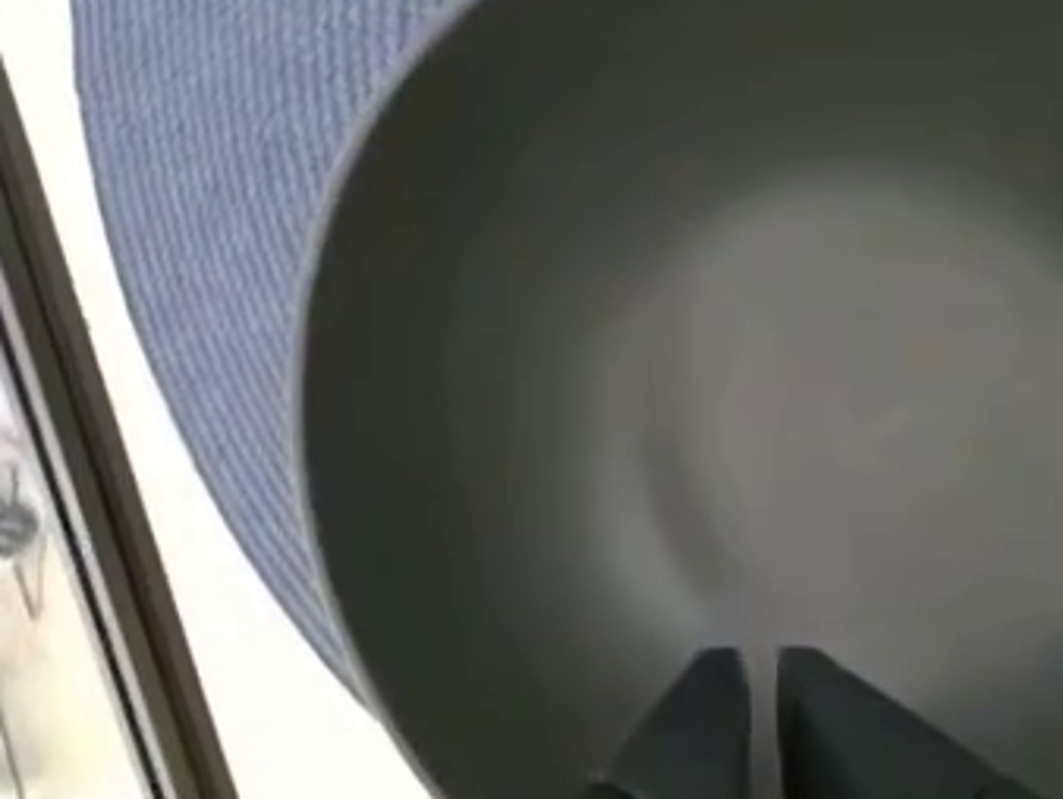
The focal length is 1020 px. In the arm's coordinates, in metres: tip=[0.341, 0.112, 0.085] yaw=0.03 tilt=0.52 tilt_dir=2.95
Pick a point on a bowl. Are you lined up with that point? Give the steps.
Bowl: at (904, 401)
Where the gripper would land: (931, 526)
Gap right in the image ≈ -0.005 m
Gap up in the image ≈ 0.021 m
Image right, in the arm's axes = (cos(yaw), sin(yaw)) = (cos(0.03), sin(0.03)) = (1.000, 0.030)
Image up, in the arm's axes = (-sin(yaw), cos(yaw)) = (-0.030, 1.000)
Move = gap right × image right + gap up × image up = -0.005 × (1.000, 0.030) + 0.021 × (-0.030, 1.000) = (-0.006, 0.021) m
Target = tip + move = (0.341, 0.112) + (-0.006, 0.021) = (0.335, 0.133) m
Length of the move = √((-0.006)² + 0.021²) = 0.022 m
Lined up (within 0.02 m)? 0.022 ≥ 0.02, so no
